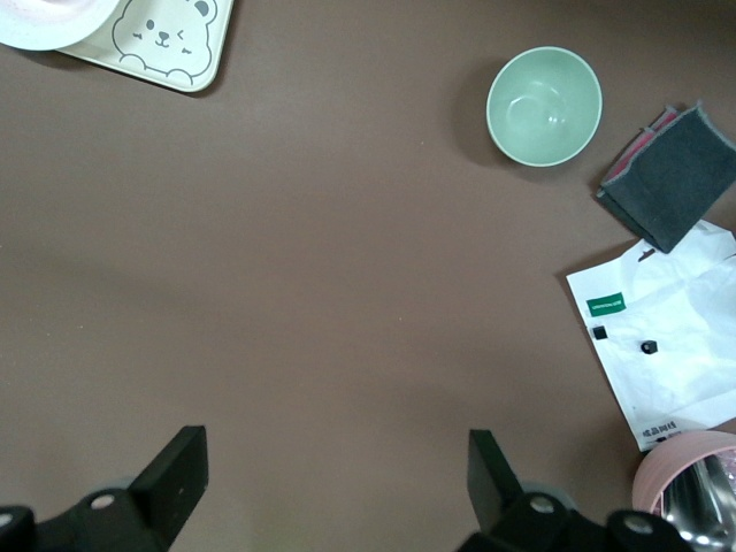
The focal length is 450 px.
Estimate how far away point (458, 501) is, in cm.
60.5
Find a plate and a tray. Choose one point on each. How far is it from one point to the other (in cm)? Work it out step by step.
Plate: at (31, 23), depth ≈ 50.3 cm
Tray: at (165, 43), depth ≈ 50.8 cm
Offset in the image plane ≈ 15.0 cm
Depth offset = 50.8 − 50.3 = 0.5 cm
Straight-line distance = √(offset in the image plane² + depth offset²) = √(15.0² + 0.5²) = 15.0 cm
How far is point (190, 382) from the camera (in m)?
0.581
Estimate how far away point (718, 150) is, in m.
0.513
